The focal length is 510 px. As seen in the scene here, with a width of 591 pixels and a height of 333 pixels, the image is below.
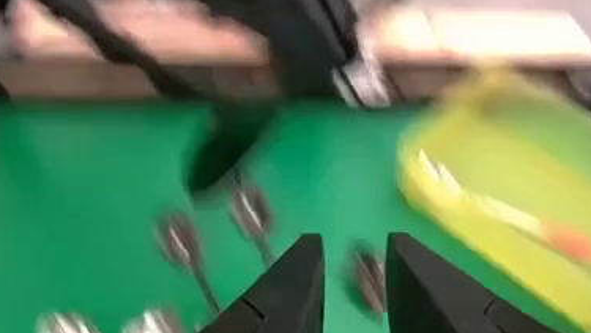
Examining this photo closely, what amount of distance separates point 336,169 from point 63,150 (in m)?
0.285

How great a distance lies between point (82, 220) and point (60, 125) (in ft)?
0.408

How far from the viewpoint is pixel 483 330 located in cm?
6.5

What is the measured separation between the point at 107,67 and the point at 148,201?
0.181 metres

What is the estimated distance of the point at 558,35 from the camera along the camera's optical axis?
2.295 ft

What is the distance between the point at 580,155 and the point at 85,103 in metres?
0.550

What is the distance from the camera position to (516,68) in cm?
64.8

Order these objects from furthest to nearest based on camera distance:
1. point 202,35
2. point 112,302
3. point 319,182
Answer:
1. point 202,35
2. point 319,182
3. point 112,302

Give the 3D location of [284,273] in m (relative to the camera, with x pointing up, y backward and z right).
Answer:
(-0.017, -0.083, -0.002)

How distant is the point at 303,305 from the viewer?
71mm

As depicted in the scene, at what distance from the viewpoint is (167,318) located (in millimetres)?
431

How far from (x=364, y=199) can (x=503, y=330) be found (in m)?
0.464

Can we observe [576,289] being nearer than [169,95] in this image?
Yes

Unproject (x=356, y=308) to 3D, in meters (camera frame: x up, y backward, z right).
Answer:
(-0.127, -0.459, 0.055)

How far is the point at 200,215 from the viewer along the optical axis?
498mm

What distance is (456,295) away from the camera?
0.076 meters

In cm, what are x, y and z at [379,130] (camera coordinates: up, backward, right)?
(4.1, -58.4, 9.5)

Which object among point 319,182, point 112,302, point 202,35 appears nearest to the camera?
point 112,302

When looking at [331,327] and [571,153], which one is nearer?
[331,327]

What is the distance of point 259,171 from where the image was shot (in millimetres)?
535

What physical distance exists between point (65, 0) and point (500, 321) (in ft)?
1.624

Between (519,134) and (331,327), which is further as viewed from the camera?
(519,134)

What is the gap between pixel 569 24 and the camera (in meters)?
0.720
